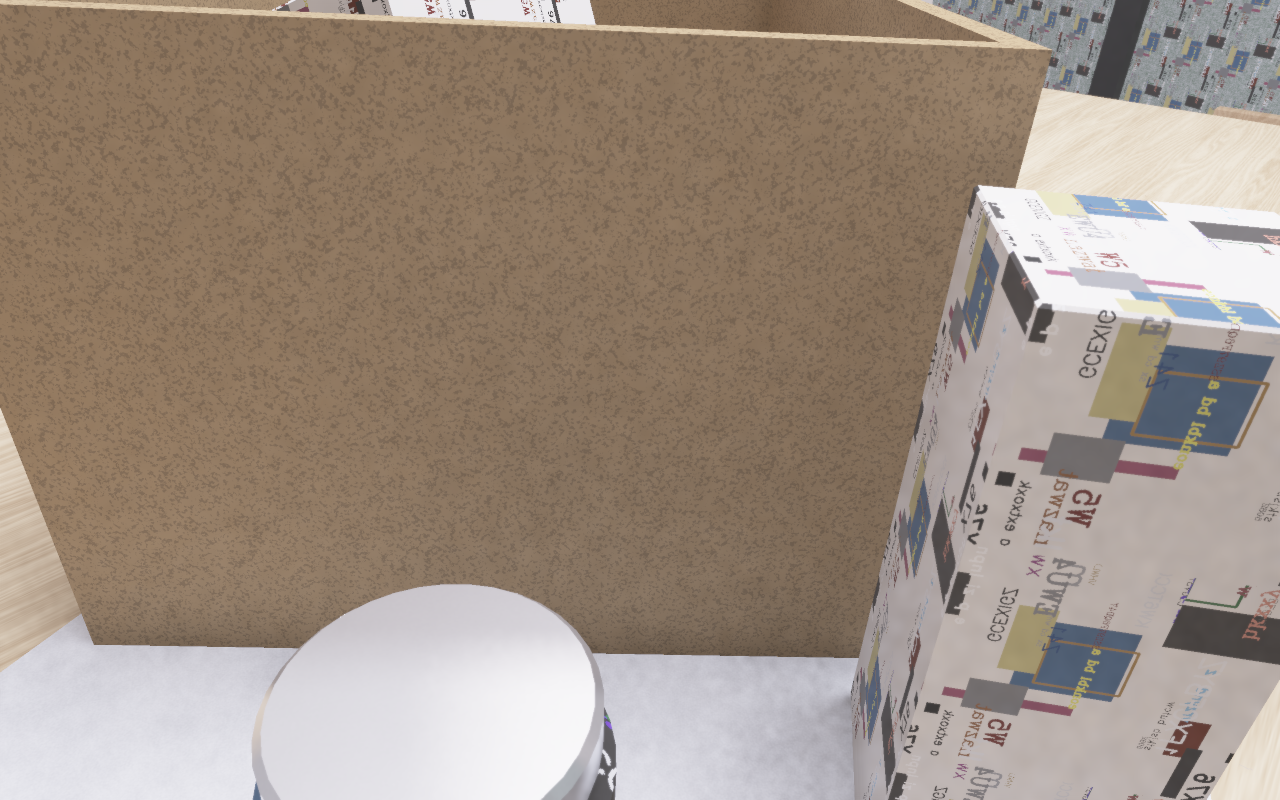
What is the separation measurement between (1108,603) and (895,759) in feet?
0.240

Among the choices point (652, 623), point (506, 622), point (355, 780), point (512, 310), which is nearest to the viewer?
point (355, 780)

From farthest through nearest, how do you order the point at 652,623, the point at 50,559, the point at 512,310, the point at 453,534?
the point at 50,559
the point at 652,623
the point at 453,534
the point at 512,310

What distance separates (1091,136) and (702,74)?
1.094 meters

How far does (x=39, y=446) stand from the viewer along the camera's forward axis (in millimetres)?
276

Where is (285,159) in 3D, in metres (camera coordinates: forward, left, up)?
(0.230, 0.095, 0.064)

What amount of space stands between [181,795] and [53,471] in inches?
4.41

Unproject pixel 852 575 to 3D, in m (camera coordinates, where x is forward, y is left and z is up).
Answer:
(0.310, -0.076, -0.063)

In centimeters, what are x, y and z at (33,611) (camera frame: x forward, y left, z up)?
(33.5, 23.6, -8.2)

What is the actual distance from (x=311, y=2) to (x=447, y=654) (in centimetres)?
22.6

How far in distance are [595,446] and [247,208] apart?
0.404 feet

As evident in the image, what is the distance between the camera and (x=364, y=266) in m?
0.246

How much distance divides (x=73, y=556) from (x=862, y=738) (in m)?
0.275

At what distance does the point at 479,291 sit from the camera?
251mm

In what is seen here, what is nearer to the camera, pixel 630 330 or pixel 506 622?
pixel 506 622

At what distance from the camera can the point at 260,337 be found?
0.257 meters

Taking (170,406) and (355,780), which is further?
(170,406)

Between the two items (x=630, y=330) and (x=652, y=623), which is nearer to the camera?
(x=630, y=330)

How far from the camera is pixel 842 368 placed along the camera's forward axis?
0.266m

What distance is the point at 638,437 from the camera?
10.94 inches

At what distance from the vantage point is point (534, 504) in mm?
291

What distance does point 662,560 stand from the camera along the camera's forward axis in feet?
0.999

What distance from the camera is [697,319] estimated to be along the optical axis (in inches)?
10.10
